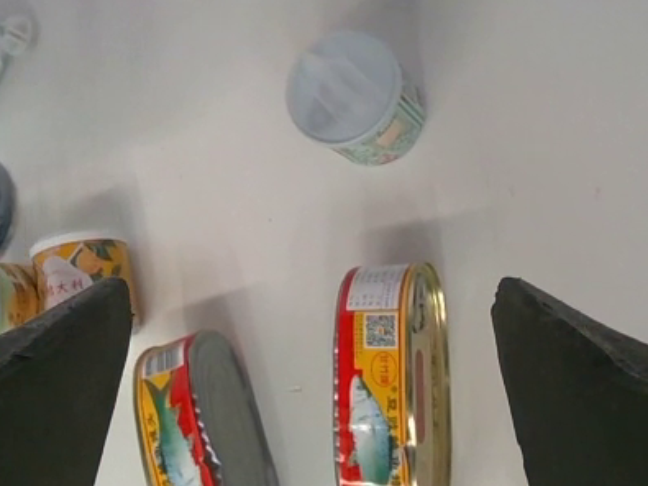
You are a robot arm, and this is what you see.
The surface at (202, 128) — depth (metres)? around 0.475 metres
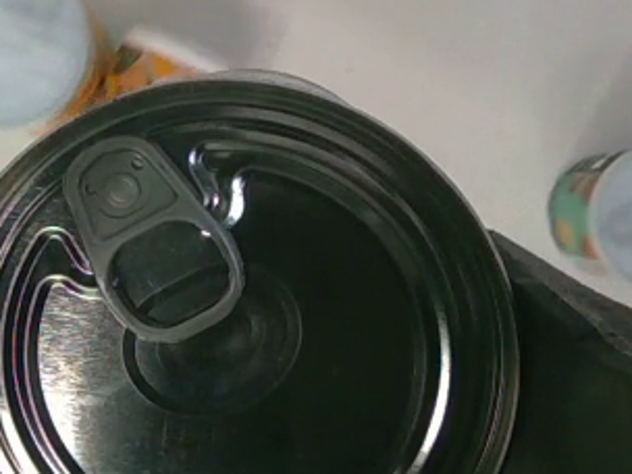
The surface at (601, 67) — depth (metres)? around 0.444 metres
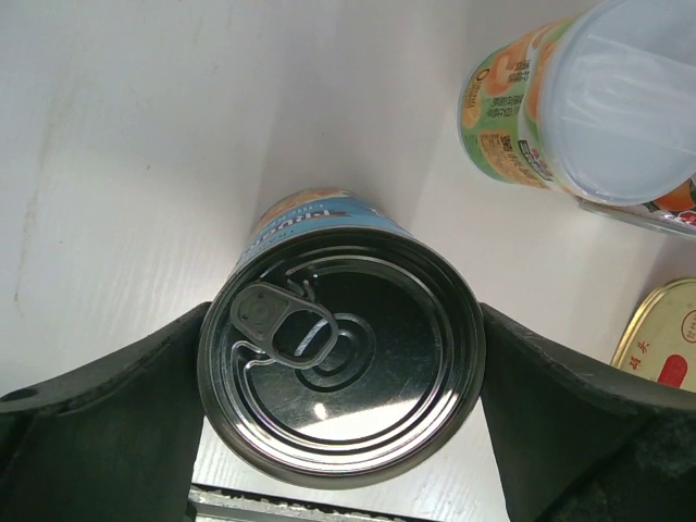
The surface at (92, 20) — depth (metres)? around 0.188 metres
